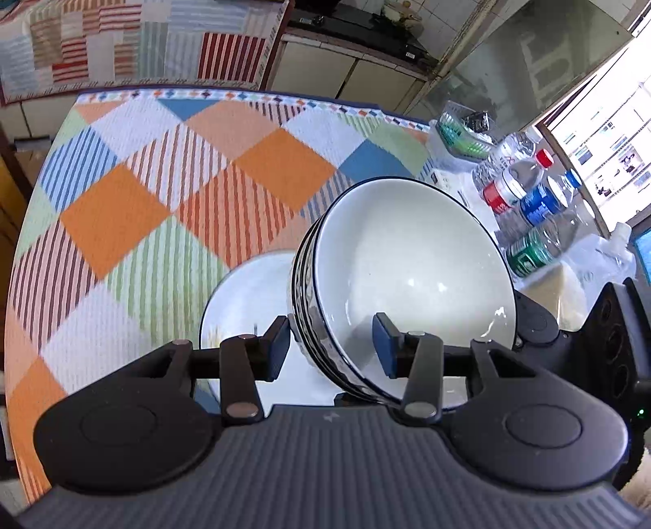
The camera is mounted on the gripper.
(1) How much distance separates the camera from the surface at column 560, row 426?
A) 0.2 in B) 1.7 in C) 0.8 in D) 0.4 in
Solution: B
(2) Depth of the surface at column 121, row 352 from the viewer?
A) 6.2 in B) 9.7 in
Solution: B
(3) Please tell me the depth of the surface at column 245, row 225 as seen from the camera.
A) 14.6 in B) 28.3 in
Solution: A
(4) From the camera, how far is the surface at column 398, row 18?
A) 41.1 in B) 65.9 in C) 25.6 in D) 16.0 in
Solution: A
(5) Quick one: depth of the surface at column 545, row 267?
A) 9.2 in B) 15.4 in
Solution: B
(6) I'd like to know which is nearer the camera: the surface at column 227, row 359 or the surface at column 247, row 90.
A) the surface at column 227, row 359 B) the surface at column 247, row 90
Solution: A
